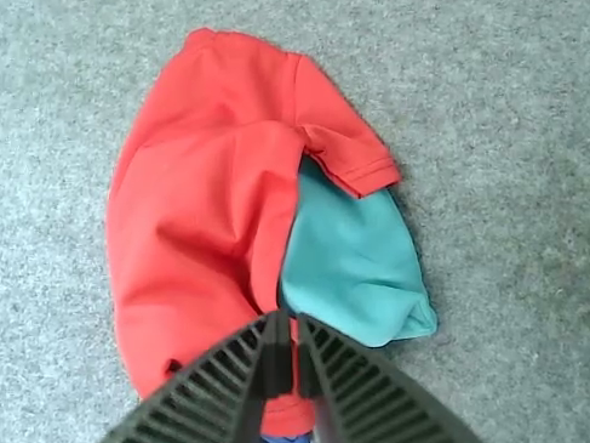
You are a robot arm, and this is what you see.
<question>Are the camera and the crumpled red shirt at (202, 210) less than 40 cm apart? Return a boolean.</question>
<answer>True</answer>
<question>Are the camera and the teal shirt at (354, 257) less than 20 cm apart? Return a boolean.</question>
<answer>False</answer>
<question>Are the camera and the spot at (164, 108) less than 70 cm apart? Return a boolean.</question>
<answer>True</answer>
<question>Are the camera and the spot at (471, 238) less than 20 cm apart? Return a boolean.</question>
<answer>False</answer>
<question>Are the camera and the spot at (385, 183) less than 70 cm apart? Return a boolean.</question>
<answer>True</answer>
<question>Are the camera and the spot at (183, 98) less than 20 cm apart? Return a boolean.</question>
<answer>False</answer>
